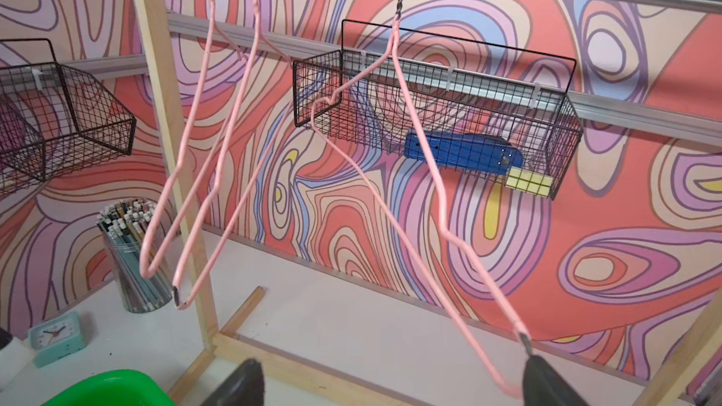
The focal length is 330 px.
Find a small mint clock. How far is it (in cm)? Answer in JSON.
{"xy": [57, 339], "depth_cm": 52.9}
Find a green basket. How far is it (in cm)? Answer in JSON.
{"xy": [122, 394], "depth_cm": 42.8}
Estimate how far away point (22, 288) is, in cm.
58.8
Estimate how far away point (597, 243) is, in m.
0.596
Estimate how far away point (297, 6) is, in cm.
60.1
